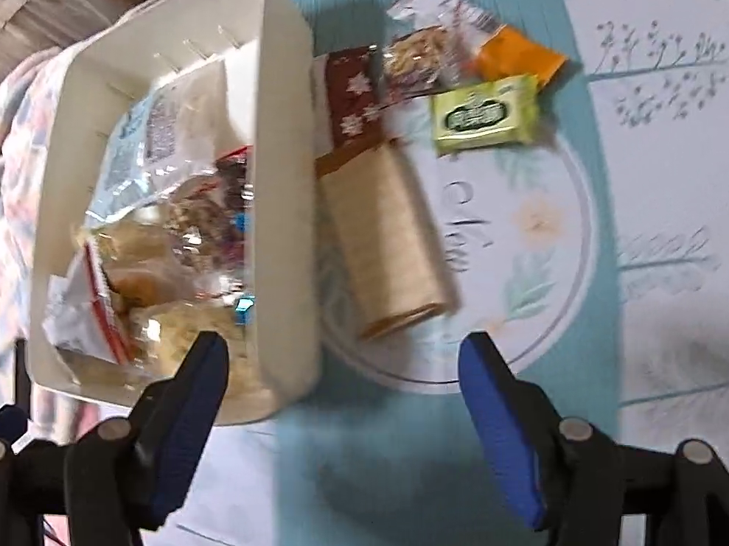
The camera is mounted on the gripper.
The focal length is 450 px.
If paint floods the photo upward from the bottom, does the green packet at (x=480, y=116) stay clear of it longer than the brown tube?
yes
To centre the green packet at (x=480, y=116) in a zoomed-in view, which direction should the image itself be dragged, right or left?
left
